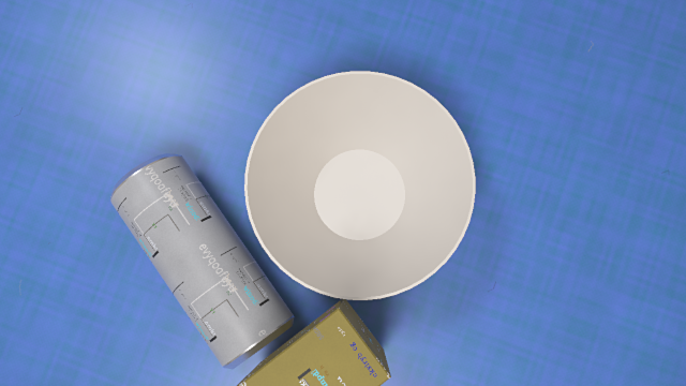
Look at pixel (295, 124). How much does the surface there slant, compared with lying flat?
60 deg
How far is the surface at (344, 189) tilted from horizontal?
0 deg
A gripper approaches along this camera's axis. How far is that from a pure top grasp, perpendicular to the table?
7 deg
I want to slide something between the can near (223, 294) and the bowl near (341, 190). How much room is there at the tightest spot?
2.5 centimetres
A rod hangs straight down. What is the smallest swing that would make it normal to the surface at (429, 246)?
60 deg
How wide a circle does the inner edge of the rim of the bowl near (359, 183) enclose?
13.1 centimetres
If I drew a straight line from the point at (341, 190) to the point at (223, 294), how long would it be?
10.8 centimetres
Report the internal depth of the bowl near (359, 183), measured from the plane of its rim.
6.0 centimetres
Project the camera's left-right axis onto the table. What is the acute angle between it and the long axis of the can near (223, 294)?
54 deg
